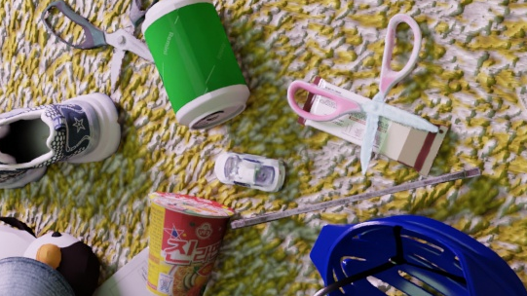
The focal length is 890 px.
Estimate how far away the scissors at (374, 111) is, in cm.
94.4
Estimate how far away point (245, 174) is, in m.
1.01
